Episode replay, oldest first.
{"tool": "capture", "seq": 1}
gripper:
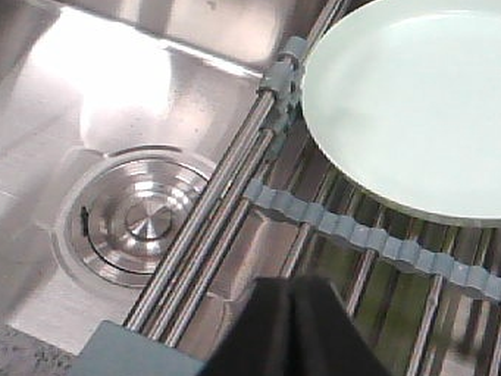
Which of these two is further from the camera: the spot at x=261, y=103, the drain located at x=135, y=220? drain located at x=135, y=220
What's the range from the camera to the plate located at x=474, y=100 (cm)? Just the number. 40.2
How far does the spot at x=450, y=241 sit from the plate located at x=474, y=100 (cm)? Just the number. 8.6
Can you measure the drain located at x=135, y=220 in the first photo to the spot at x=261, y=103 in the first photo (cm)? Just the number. 21.4
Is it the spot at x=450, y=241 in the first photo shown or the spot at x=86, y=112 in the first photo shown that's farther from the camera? spot at x=86, y=112 in the first photo shown
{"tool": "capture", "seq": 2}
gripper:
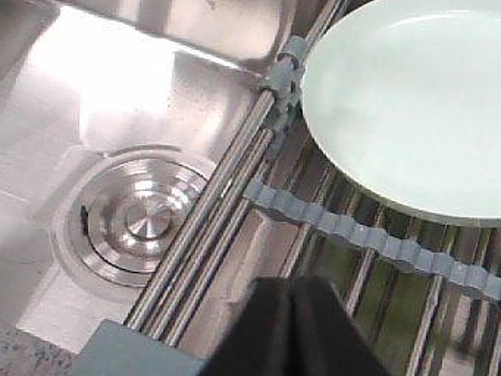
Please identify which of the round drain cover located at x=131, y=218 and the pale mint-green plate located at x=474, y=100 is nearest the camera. pale mint-green plate
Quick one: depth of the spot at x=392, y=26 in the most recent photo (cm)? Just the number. 43.9
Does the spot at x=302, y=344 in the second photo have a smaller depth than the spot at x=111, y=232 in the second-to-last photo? Yes
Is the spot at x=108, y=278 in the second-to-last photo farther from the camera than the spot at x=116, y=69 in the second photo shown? No
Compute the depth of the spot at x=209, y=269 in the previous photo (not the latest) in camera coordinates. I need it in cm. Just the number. 31.3
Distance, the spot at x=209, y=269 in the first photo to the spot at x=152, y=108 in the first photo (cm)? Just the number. 30.1
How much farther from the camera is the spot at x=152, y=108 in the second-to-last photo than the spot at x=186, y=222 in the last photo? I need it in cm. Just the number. 27.8
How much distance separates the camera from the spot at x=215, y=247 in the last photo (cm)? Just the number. 32.2
